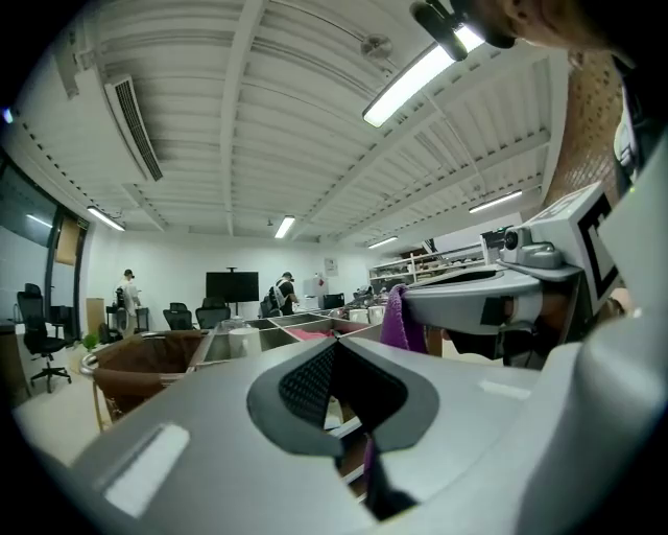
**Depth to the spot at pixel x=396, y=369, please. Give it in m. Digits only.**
0.062

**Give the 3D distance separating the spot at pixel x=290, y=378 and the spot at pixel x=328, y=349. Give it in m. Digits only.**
0.033

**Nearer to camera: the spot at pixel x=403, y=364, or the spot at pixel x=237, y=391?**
spot at pixel x=237, y=391

